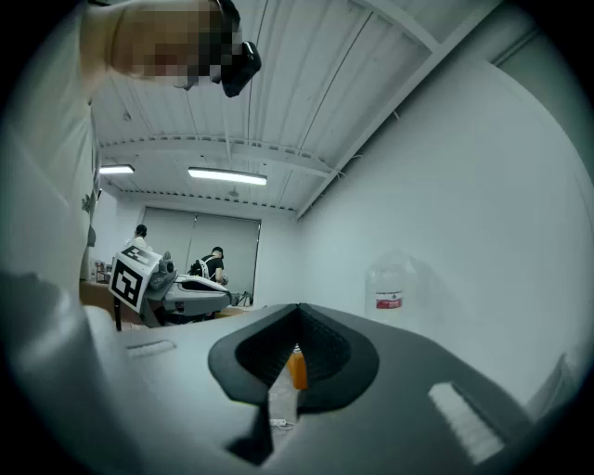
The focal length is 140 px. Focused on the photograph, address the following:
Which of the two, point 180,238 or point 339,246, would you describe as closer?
point 339,246

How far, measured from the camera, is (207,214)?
3.281m

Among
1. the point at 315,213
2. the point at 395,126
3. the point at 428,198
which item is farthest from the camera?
the point at 315,213

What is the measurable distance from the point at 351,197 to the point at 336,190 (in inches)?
16.94

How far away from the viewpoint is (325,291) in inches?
79.13

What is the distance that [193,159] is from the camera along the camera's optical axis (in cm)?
173.7

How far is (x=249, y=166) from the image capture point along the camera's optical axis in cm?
205.7

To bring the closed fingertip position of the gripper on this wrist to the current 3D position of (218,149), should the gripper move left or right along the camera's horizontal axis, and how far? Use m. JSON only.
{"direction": "left", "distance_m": 1.040}

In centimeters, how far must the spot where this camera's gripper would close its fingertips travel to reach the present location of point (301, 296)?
316.6

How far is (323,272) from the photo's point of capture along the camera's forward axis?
2172 millimetres

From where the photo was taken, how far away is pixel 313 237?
2765 mm

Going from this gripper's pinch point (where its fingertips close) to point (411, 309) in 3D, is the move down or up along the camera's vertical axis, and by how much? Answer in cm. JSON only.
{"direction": "down", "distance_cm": 45.5}

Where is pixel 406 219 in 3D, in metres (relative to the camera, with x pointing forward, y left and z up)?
(0.923, -0.814, 0.123)

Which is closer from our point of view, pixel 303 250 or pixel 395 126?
pixel 395 126

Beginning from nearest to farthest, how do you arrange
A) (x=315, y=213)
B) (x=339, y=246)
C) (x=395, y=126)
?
1. (x=395, y=126)
2. (x=339, y=246)
3. (x=315, y=213)

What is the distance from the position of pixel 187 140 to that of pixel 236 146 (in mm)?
733

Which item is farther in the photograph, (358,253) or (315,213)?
(315,213)

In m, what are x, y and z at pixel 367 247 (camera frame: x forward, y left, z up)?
(1.334, -0.679, -0.119)

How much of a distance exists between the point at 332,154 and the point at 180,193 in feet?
11.633

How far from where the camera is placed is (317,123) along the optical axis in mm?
1322

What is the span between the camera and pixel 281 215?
3592mm

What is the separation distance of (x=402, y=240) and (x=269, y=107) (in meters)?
1.756

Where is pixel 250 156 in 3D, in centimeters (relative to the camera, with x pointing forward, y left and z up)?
(161.8, 63.7, 102.0)

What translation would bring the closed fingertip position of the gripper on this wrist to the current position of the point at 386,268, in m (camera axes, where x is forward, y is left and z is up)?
(0.671, -0.544, -0.152)

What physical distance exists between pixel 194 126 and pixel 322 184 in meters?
1.974

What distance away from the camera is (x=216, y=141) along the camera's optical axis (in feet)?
4.953

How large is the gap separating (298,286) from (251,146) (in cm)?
293.2
